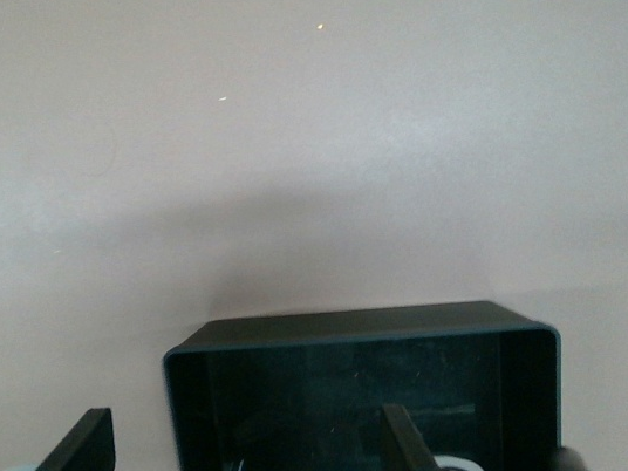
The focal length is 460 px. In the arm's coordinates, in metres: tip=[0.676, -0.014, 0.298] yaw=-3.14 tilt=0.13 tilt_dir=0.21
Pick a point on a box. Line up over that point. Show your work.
Box: at (278, 397)
Going straight down, the gripper lands at: (301, 263)
Offset right in the image ~ -0.025 m
Offset up in the image ~ -0.146 m
Image right, in the arm's axes = (cos(yaw), sin(yaw)) = (cos(-3.14), sin(-3.14)) = (-1.000, -0.002)
Image up, in the arm's axes = (-sin(yaw), cos(yaw)) = (0.002, -1.000)
Move = offset right * image right + offset up * image up = -0.025 * (-1.000, -0.002) + (-0.146) * (0.002, -1.000) = (0.025, 0.146) m
New position = tip + move = (0.676, -0.014) + (0.025, 0.146) = (0.701, 0.132) m
Distance to move = sqrt(0.025**2 + 0.146**2) = 0.148 m
Lined up to begin with (within 0.02 m)? 0.148 >= 0.02, so no
